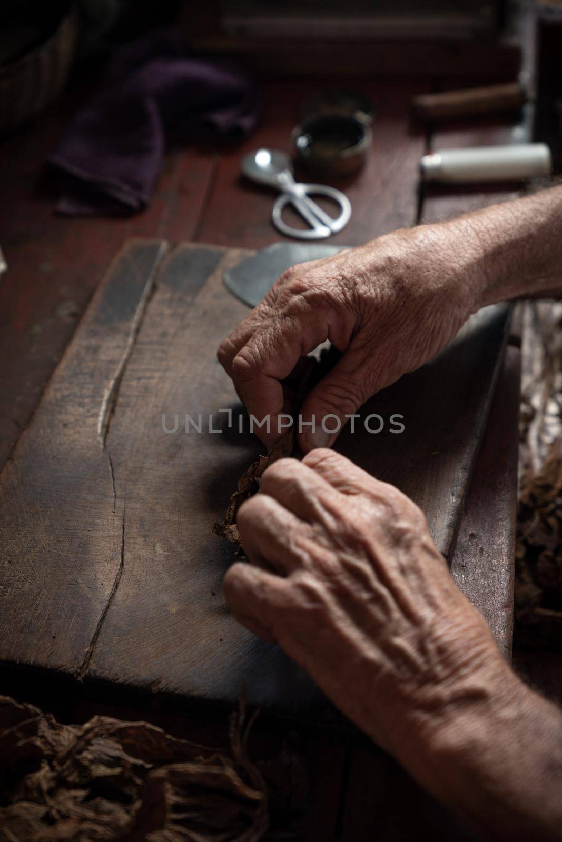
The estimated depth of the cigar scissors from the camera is 0.967 m.
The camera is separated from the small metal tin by 1.010 m.
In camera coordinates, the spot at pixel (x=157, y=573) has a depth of 0.715 m.
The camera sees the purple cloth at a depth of 1.017 m.
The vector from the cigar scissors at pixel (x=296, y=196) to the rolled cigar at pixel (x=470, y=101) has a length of 0.202 m.
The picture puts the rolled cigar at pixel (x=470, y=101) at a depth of 1.031 m.
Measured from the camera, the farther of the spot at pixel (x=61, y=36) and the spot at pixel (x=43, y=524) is the spot at pixel (x=61, y=36).
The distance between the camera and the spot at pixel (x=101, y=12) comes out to 1.088 m.
